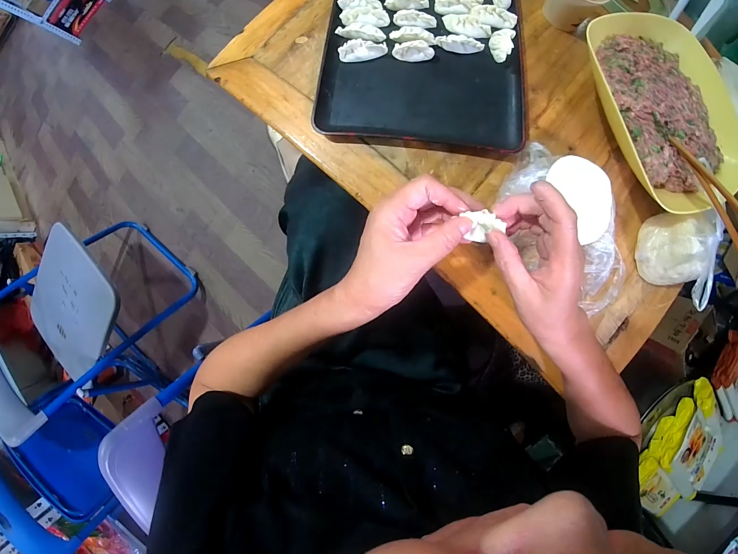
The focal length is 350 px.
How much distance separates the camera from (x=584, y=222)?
0.30 m

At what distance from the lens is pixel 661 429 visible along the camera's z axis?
0.58 metres

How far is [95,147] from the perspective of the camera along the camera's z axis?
1067 mm

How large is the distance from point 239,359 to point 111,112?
148.5 cm

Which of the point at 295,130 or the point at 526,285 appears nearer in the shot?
the point at 526,285

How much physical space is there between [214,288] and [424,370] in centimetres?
88.0

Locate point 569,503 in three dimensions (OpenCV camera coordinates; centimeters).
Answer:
(4.9, 5.5, 6.0)

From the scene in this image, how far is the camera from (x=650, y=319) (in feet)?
1.10

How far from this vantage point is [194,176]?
105.9cm

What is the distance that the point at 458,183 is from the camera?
352 millimetres

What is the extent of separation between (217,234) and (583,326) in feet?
3.46

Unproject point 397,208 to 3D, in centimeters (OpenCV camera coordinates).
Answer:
(2.1, -5.1, 25.8)

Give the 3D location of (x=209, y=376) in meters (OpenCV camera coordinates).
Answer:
(-0.177, 0.110, 0.344)

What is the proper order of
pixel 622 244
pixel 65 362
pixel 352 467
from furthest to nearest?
1. pixel 65 362
2. pixel 622 244
3. pixel 352 467

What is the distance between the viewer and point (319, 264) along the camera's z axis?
0.39 meters

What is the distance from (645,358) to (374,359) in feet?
2.85

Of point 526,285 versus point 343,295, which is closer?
point 526,285

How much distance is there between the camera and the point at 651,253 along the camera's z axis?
0.980 ft

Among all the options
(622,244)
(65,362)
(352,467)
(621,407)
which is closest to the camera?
(352,467)

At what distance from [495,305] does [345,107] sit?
27.1 centimetres

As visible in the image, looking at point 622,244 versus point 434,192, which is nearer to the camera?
point 434,192

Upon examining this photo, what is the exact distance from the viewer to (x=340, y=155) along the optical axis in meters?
0.36

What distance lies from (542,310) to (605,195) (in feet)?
0.53
